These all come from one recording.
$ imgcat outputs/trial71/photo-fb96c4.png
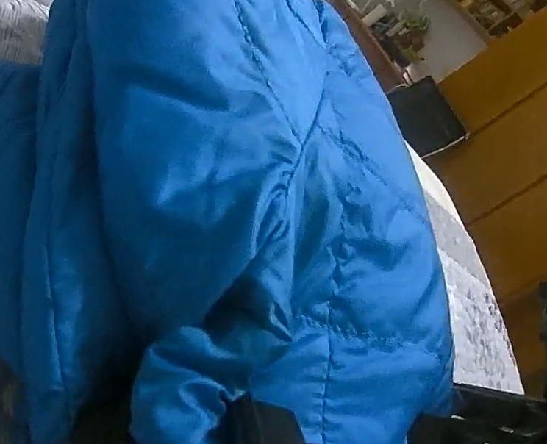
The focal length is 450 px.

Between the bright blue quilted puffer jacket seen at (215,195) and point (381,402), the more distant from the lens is point (381,402).
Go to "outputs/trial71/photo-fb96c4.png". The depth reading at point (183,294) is 0.100 m.
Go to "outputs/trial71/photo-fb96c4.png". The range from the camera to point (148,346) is 0.096 m.
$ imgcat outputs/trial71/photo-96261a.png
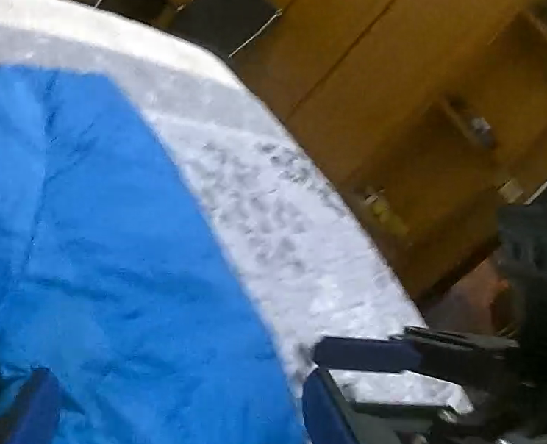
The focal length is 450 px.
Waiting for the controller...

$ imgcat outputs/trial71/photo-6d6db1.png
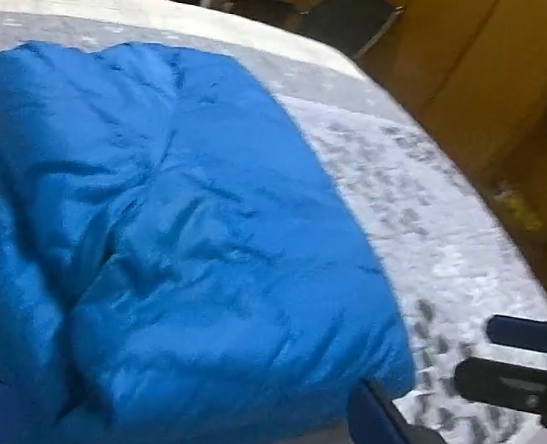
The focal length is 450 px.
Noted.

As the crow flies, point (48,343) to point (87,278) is 0.026 m.
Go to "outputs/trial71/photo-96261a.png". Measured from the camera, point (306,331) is 0.402 m away.
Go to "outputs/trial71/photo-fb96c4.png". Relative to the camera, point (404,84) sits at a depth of 2.247 m.
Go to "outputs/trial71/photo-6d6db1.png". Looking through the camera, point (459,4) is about 1.566 m away.
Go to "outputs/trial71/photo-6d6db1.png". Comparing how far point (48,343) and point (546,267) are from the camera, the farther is point (546,267).
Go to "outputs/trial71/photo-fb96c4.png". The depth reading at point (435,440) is 0.183 m.
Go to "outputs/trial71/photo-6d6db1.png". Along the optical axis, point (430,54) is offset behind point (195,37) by 1.121 m.
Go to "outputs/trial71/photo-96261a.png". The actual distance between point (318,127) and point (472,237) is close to 0.856 m.
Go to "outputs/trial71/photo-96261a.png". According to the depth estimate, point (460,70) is 1.468 m from the camera.
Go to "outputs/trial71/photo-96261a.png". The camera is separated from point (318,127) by 1.757 m.
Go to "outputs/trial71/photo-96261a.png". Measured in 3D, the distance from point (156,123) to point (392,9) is 1.445 m.
